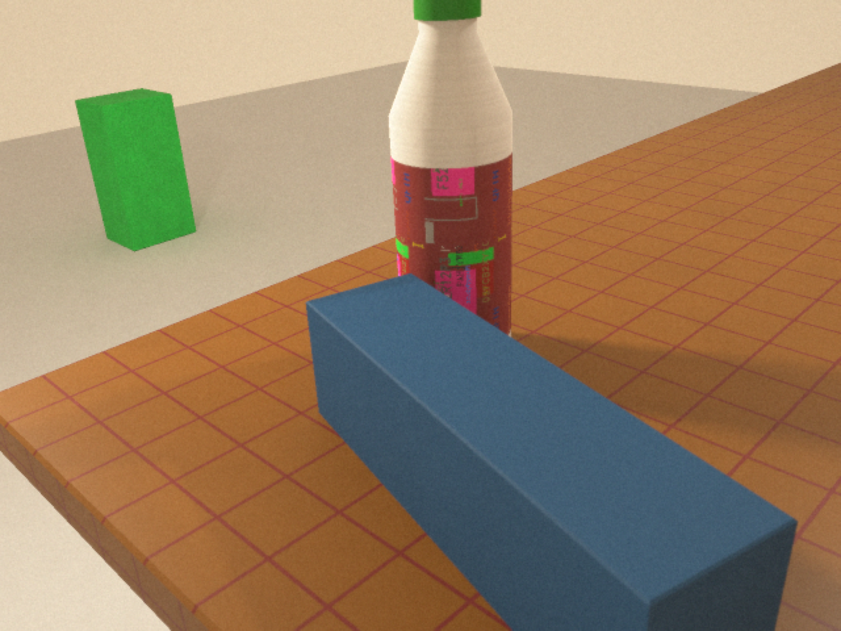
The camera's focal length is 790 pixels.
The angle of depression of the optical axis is 26°.
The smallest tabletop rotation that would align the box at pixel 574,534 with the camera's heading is 29°.
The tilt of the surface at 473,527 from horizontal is 90°.
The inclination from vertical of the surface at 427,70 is 24°.
